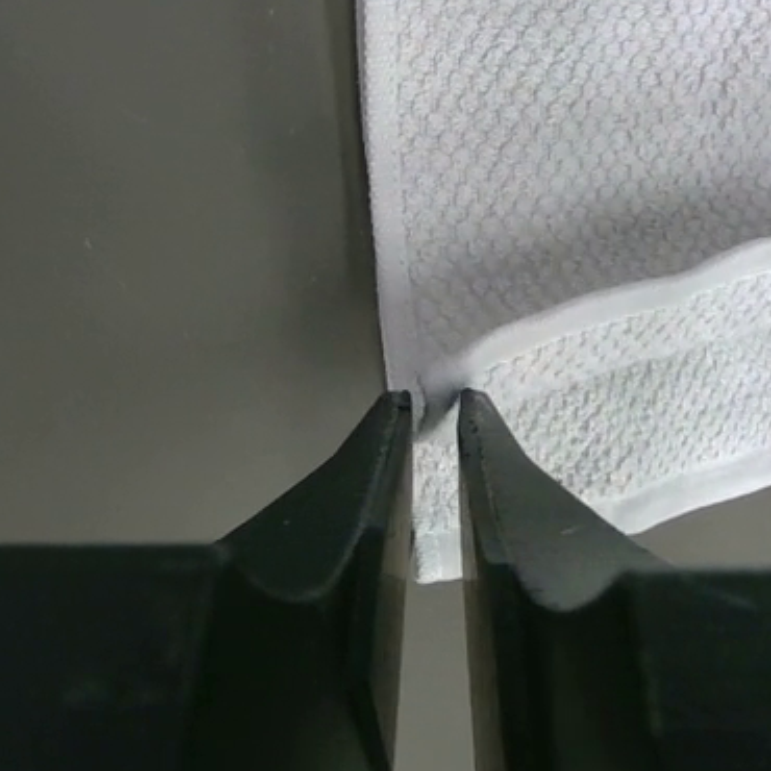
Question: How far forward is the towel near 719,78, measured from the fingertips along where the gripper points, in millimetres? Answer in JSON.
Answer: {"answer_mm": 81}

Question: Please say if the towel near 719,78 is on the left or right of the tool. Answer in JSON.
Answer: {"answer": "right"}

